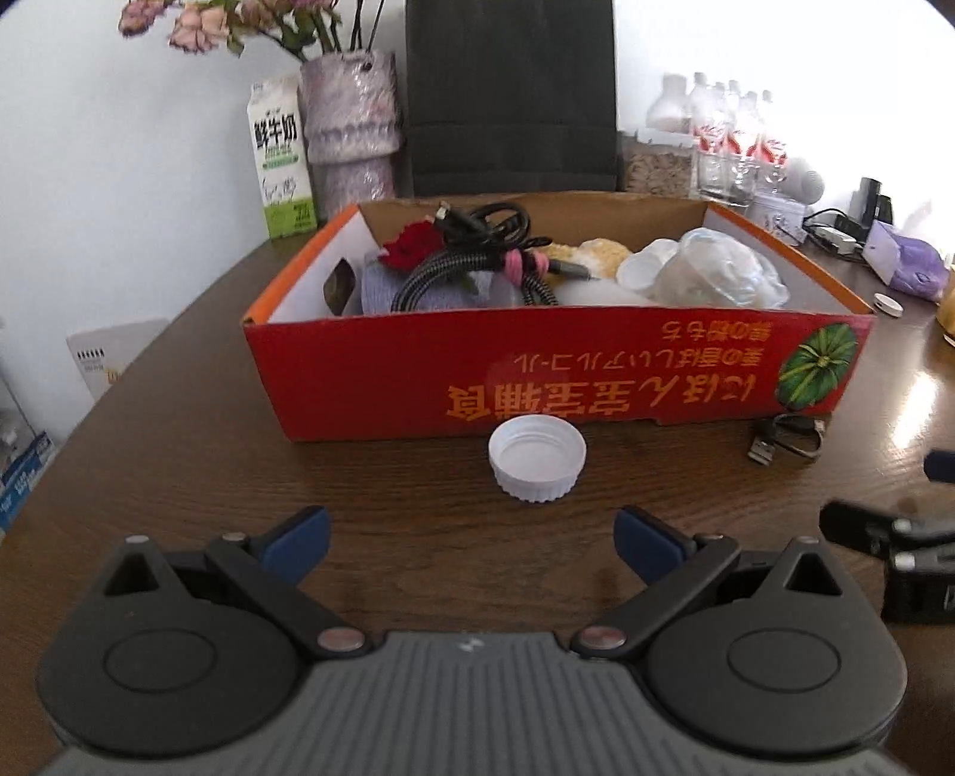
**Question:** If the red cardboard box at column 555, row 382 were pushed to the milk carton at column 281, row 172, would it move closer to the viewer or farther from the viewer?
**Answer:** Farther.

**Question:** The black paper bag at column 511, row 96 is the target. Which way does the milk carton at column 281, row 172 have to move in the image to reach it, right or left?
**Answer:** Right.

**Question:** From the viewpoint of the camera, is the red cardboard box at column 555, row 382 to the right or left of the milk carton at column 281, row 172?
**Answer:** Right.

